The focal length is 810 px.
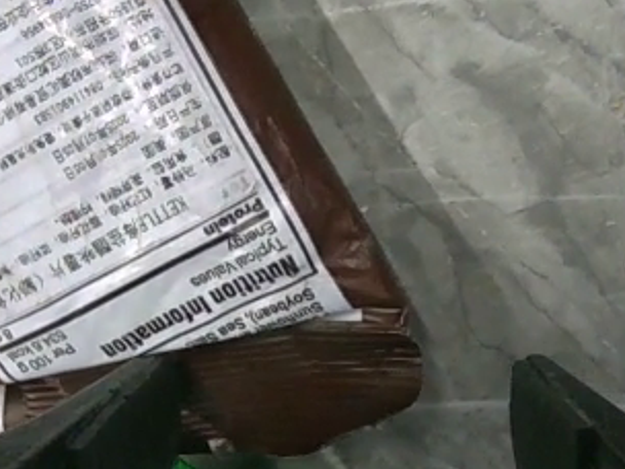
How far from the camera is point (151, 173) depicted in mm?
129

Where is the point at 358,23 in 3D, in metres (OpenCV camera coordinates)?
(0.008, -0.037, 0.143)

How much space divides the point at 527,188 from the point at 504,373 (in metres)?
0.036

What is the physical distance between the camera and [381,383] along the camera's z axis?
13.3 centimetres

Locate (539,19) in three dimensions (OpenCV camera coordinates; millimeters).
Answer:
(38, -35, 132)

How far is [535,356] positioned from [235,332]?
0.172 feet

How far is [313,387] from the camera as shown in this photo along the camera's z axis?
13.7cm

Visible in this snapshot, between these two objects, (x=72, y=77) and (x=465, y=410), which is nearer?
(x=72, y=77)

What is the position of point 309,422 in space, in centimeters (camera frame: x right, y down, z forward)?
(0.0, 3.2, 13.9)

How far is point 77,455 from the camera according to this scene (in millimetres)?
100

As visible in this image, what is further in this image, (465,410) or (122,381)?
(465,410)

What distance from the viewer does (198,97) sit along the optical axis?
0.422ft

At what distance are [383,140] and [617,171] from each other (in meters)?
0.041

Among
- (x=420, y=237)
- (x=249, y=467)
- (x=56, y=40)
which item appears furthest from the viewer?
(x=249, y=467)

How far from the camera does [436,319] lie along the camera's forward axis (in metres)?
0.153

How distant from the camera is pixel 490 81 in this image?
13.8 cm

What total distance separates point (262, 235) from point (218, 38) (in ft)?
0.104

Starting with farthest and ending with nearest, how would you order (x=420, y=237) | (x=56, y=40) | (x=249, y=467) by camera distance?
1. (x=249, y=467)
2. (x=420, y=237)
3. (x=56, y=40)

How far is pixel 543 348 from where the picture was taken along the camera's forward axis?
147 millimetres

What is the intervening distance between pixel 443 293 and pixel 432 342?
0.034 feet

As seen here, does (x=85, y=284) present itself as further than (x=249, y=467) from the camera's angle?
No

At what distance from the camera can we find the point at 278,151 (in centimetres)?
13.1
